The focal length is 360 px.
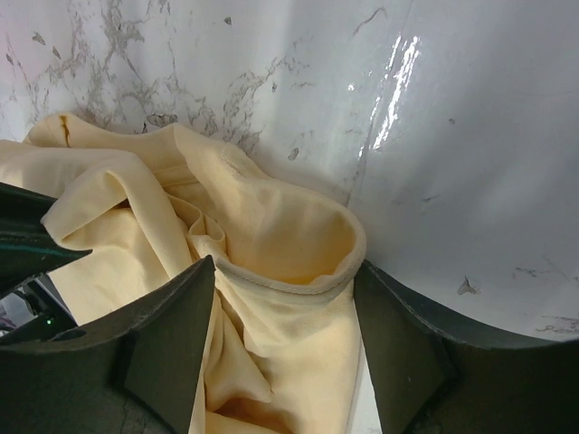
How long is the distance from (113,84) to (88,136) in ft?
0.135

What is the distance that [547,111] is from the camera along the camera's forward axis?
0.309ft

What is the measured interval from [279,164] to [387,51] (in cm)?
6.4

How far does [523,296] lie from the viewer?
117 mm

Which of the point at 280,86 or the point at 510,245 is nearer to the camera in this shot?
the point at 510,245

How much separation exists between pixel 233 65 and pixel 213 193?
5.9 cm

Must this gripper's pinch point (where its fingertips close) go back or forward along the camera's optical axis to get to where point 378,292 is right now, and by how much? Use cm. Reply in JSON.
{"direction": "back", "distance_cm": 3.5}

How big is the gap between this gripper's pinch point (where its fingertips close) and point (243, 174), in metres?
0.043

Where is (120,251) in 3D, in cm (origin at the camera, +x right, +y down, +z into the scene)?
(-8.9, 1.8, 18.7)

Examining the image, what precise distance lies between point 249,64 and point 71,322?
0.468 metres

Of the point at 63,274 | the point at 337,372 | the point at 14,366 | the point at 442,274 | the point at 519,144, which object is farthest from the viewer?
the point at 63,274

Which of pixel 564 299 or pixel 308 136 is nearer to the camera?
pixel 564 299

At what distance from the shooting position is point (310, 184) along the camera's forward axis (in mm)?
150

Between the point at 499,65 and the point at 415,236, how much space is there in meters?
0.061

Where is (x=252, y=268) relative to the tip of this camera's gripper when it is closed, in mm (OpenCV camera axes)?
(-14, 2, 15)

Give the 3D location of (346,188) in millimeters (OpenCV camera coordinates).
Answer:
(23, -12, 141)

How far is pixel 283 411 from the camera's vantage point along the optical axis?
0.216m

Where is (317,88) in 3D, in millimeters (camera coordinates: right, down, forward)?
(11, -48, 131)

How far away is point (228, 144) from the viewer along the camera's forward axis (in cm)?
15.8

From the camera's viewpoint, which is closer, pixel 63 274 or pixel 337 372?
pixel 337 372

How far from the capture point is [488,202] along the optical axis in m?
0.112

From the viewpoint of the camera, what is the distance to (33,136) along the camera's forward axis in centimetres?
26.7

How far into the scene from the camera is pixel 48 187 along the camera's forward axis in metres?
0.186

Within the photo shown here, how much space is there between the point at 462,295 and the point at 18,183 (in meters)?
0.225

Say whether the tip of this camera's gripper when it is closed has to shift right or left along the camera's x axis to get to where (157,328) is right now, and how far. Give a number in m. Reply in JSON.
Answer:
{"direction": "left", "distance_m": 0.030}

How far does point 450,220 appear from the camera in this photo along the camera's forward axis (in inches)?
4.78

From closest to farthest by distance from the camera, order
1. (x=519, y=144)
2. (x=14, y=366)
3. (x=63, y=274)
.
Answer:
(x=14, y=366), (x=519, y=144), (x=63, y=274)
